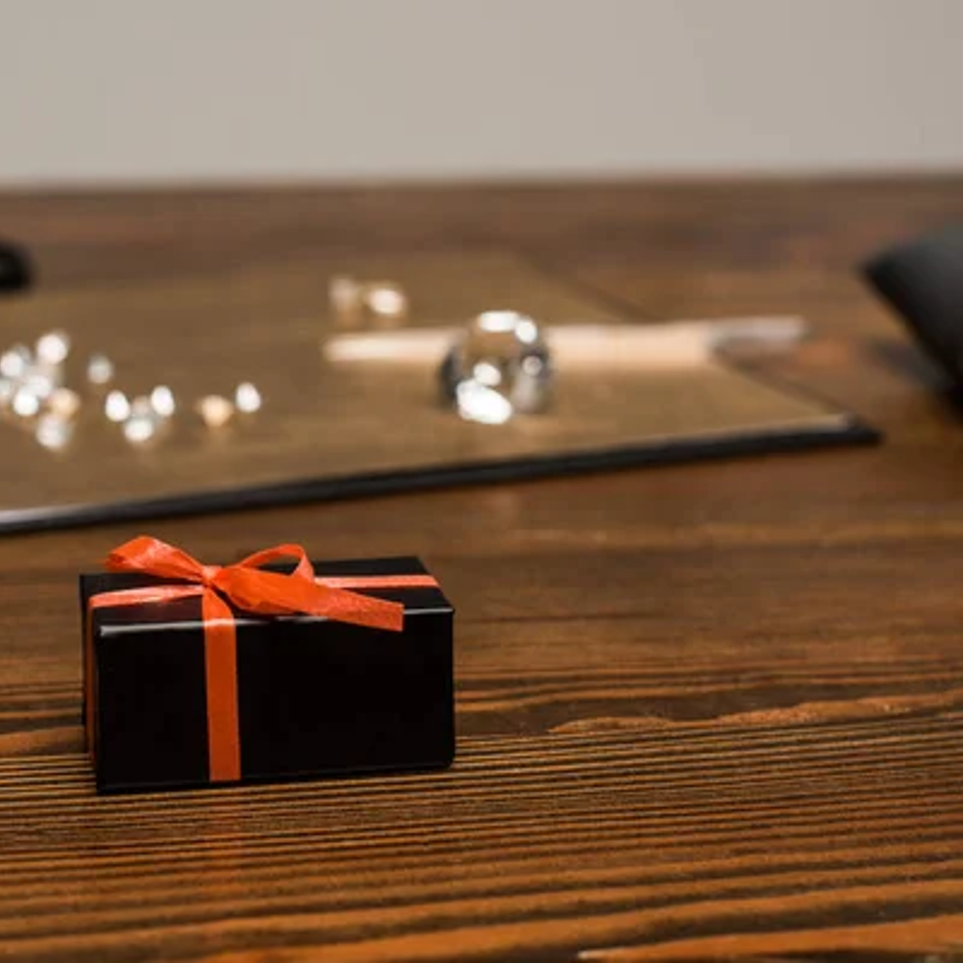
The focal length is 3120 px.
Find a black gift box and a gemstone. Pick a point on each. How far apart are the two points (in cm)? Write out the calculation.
Black gift box: pixel (273, 684), depth ≈ 58.9 cm
Gemstone: pixel (499, 362), depth ≈ 81.4 cm
Offset across the image ≈ 9.3 cm
Depth offset = 81.4 - 58.9 = 22.5 cm
Total distance = √(offset across the image² + depth offset²) = √(9.3² + 22.5²) = 24.3 cm
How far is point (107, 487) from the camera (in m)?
0.74
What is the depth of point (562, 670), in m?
0.65
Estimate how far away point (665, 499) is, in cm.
75.0
